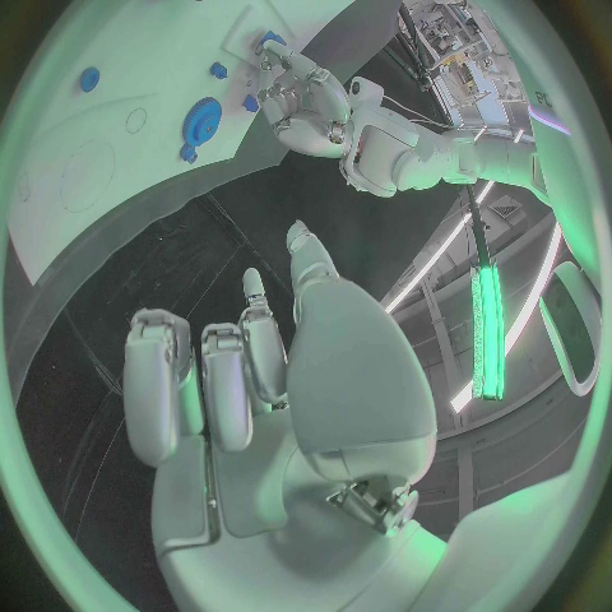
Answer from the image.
(1) camera-to-point at x=385, y=264 minus camera-to-point at x=205, y=205 (centimeters)? Reply in plain English.
Solution: The depth offset of the point at x=385, y=264 relative to the point at x=205, y=205 is 56.8 centimeters.
(2) What is the direct line distance between the point at x=385, y=264 and the point at x=365, y=235 (centimeters)? Reply in plain English.
Solution: Measured point to point, the point at x=385, y=264 and the point at x=365, y=235 are 29.7 centimeters apart.
(3) Give me the depth of the point at x=342, y=254. Report lengths in centimeters. Reply in plain English.
Solution: From the viewpoint of this photo, the point at x=342, y=254 is 115.2 centimeters away.
(4) which is deeper the point at x=230, y=235 or the point at x=198, y=268
Reply in plain English.
Solution: Comparing how far the point at x=230, y=235 and the point at x=198, y=268 are from the camera, the farther is the point at x=230, y=235.
(5) Camera-to-point at x=253, y=117 range (centimeters)? Reply in plain English.
Solution: The point at x=253, y=117 is at a depth of 26.3 centimeters.
(6) Camera-to-point at x=365, y=235 range (centimeters)? Reply in plain English.
Solution: Measured from the camera, the point at x=365, y=235 is 111.9 centimeters away.
(7) how far away is the point at x=198, y=268 from the point at x=230, y=235
Report lengths in centimeters. Reply in plain English.
Solution: distance from the point at x=230, y=235 to the point at x=198, y=268 is roughly 22.0 centimeters
